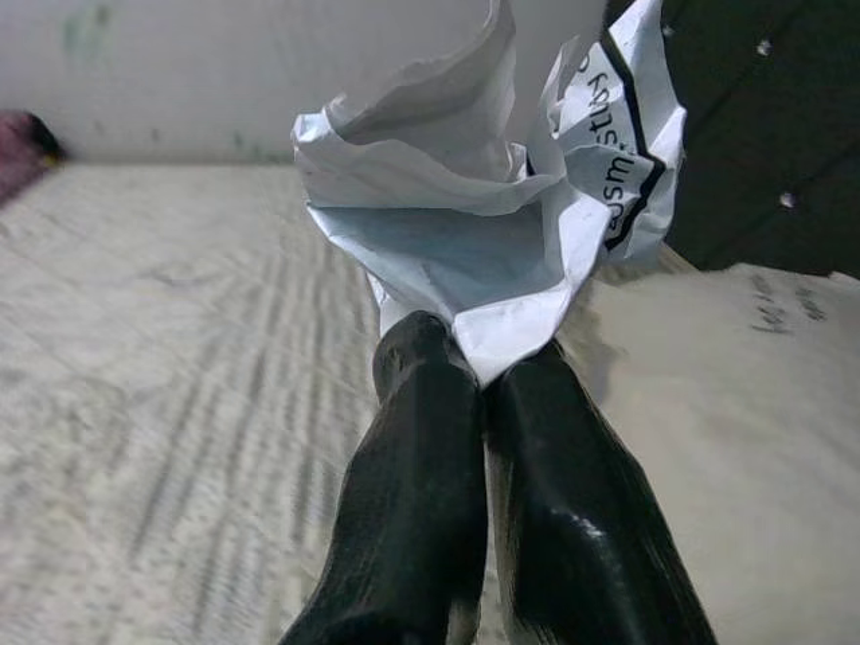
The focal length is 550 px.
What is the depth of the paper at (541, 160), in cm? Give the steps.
Real size ≈ 6.7 cm
Edge pixels: (364, 267), (670, 83)
Size in the image = √((670 - 364)² + (267 - 83)²) = 357 px
Distance = focal length × real size / size in the image = 550 × 6.7 / 357 = 10.3 cm
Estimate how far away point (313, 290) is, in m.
0.83
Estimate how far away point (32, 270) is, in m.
0.86
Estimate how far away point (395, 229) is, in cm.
10.5
